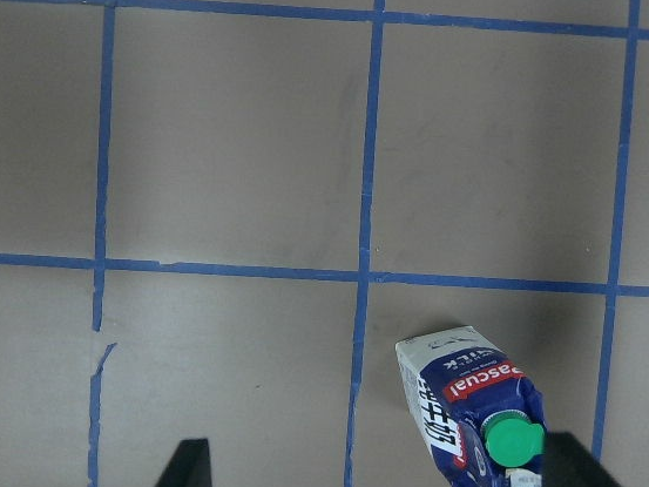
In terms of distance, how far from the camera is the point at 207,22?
0.494 m

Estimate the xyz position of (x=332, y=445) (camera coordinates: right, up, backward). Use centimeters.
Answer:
(0.8, -19.4, -52.0)

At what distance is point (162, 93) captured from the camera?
0.498m

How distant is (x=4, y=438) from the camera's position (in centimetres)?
51.9

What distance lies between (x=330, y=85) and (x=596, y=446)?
432 millimetres

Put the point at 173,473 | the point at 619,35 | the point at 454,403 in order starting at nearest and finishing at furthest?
the point at 173,473, the point at 454,403, the point at 619,35

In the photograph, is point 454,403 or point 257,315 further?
point 257,315

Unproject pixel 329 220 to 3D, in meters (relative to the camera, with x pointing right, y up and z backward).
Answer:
(0.004, 0.022, -0.506)

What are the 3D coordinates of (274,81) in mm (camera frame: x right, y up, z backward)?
(-46, 148, -497)

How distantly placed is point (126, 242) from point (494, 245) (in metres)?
0.344

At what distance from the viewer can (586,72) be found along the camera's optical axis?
19.56 inches

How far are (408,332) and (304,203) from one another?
157 millimetres

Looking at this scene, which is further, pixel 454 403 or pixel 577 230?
pixel 577 230

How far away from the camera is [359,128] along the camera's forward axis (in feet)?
1.642

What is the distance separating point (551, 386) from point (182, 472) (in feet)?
1.552

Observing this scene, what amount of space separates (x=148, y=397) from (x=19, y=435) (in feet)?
0.422

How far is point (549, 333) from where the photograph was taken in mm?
514

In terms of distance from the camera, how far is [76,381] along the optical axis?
515 millimetres

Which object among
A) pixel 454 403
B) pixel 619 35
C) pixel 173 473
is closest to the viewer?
pixel 173 473

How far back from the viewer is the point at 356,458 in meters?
0.521

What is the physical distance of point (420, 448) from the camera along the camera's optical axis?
1.709 feet

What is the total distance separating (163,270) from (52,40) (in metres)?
0.230

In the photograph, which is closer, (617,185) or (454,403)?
(454,403)
